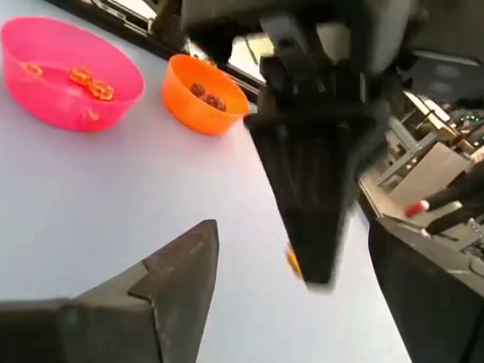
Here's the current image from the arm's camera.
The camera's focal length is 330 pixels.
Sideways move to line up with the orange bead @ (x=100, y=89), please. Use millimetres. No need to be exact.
Left: 177 millimetres
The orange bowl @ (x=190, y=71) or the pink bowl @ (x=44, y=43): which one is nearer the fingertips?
The pink bowl
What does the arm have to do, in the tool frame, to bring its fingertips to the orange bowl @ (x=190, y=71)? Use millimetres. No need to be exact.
Left: 108 millimetres, up: 39 millimetres, forward: 385 millimetres
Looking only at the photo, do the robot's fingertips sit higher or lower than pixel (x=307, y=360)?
Higher
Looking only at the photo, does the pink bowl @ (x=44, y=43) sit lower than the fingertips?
No
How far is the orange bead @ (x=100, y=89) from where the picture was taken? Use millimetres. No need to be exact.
341 millimetres
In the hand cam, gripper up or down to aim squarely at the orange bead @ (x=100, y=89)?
Up
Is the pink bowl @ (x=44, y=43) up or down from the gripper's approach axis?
Up
